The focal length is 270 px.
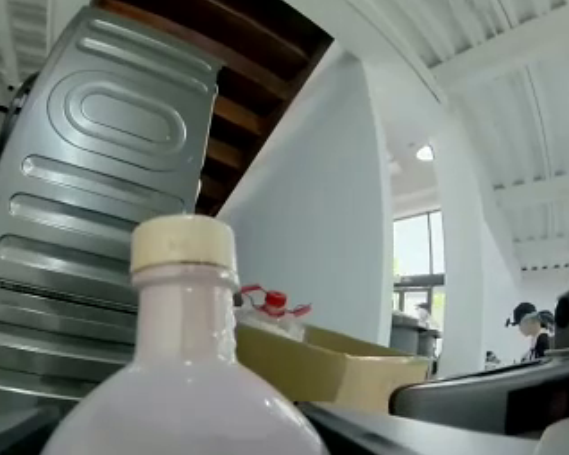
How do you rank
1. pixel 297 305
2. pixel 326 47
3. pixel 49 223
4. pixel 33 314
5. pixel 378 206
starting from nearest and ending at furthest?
pixel 33 314 < pixel 49 223 < pixel 378 206 < pixel 297 305 < pixel 326 47

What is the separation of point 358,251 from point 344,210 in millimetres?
228

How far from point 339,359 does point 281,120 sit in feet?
5.304

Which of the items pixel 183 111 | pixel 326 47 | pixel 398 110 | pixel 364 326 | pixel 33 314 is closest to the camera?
pixel 33 314

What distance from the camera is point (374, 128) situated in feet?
4.467

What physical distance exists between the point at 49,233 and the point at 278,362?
57.9 centimetres

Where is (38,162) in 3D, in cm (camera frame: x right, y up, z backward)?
(-48.4, 16.2, -40.3)

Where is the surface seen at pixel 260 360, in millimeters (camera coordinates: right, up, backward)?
(-44, -325, -622)

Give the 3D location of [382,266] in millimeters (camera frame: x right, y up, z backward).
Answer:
(396, -146, -1134)

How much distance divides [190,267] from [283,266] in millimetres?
1510

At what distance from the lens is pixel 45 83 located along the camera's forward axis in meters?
0.439

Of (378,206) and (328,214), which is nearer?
(378,206)

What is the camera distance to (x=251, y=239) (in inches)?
73.68

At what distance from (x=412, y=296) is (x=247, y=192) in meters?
4.990

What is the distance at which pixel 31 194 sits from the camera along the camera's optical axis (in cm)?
38.2

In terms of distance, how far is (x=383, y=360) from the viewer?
0.594 meters

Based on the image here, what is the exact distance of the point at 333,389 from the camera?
0.494m

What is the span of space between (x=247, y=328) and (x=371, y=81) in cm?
148.2

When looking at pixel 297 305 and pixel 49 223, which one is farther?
pixel 297 305

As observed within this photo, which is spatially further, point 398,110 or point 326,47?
point 398,110

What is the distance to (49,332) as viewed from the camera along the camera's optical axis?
1.160ft

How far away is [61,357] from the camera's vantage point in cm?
35.7

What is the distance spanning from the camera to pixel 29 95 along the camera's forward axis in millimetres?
410
